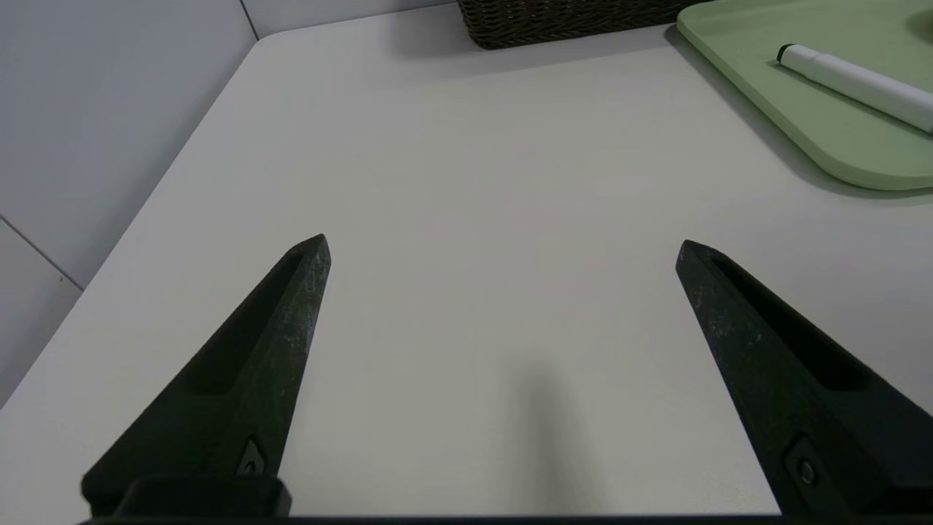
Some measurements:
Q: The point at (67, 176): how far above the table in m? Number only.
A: 0.043
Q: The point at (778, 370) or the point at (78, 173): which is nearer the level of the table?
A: point at (78, 173)
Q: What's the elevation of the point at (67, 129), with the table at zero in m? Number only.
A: 0.061
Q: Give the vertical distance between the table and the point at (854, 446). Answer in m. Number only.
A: 0.098
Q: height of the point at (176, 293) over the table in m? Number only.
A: 0.000
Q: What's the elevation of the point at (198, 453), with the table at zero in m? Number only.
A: 0.112
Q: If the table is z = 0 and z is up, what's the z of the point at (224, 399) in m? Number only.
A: 0.110
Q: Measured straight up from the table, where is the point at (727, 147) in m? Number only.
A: 0.000
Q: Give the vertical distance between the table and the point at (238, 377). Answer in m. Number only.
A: 0.109
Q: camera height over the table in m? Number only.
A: 0.171
